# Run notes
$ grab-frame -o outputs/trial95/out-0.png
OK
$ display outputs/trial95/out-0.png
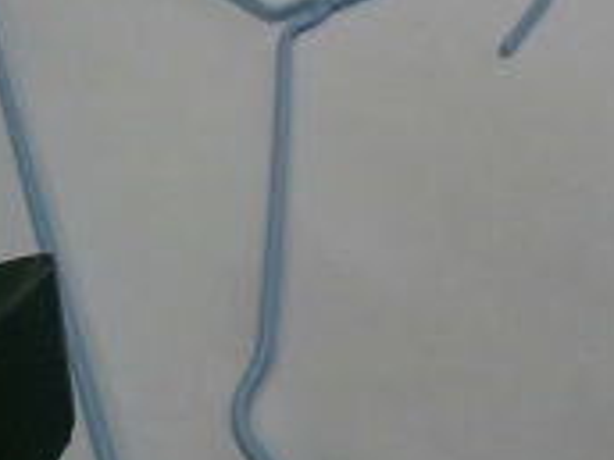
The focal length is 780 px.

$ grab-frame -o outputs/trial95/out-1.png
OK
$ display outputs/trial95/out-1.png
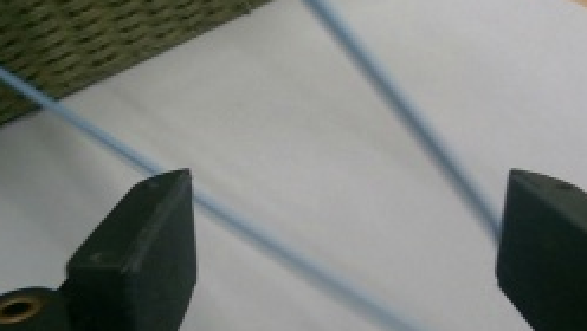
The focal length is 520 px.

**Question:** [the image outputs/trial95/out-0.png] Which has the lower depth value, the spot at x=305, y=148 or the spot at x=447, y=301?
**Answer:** the spot at x=447, y=301

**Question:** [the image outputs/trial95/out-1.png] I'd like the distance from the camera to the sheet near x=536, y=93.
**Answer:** 34.6 cm

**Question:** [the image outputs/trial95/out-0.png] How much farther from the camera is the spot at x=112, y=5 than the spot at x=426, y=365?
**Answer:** 9.7 cm

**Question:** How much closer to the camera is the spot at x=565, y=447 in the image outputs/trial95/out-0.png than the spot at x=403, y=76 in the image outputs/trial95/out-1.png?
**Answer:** 17.4 cm

